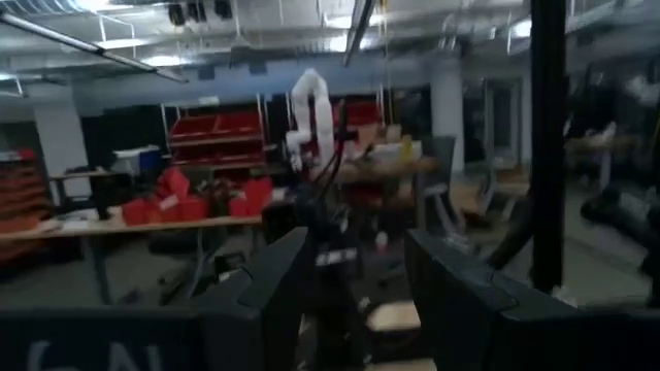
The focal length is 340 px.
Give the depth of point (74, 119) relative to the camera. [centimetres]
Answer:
around 390.7 centimetres
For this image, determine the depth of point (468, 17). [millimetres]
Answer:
around 3638 millimetres
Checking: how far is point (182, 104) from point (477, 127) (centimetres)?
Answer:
around 356.8 centimetres
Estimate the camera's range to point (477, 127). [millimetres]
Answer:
around 3980 millimetres
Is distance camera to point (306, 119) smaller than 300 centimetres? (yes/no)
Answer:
yes
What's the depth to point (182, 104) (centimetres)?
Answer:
around 400.8 centimetres
